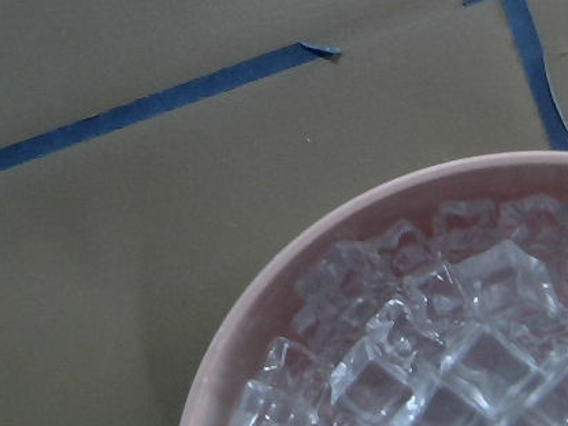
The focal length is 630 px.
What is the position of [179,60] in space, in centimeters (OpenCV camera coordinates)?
(-4.7, -6.9, 28.4)

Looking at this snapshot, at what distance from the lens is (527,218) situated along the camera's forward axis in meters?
0.215

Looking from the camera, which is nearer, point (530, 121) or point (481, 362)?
point (481, 362)

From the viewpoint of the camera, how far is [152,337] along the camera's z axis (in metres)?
0.290

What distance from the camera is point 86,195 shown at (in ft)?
0.953

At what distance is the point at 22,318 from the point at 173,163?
4.02 inches

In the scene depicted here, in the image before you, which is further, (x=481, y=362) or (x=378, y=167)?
(x=378, y=167)

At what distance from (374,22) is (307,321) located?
0.441 ft

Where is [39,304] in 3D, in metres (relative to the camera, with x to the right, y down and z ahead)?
(-0.114, 0.043, 0.294)

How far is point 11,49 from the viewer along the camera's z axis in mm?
291

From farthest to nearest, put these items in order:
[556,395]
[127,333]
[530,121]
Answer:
[127,333], [530,121], [556,395]

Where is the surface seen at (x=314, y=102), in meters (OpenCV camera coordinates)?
(0.013, -0.049, 0.279)

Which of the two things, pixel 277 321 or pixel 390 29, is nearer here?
pixel 277 321

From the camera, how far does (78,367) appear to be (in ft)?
0.963

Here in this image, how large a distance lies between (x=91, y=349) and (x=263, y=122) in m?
0.131

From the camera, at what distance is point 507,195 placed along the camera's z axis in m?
0.209

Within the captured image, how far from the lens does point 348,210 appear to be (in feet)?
0.681

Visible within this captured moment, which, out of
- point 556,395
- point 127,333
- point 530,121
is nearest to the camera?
point 556,395

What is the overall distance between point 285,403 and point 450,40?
16.4 centimetres

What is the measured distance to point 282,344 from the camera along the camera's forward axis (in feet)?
0.747

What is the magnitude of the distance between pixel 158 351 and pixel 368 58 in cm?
16.2

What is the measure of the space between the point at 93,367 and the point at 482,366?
17.4 cm

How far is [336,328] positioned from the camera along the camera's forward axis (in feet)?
0.744
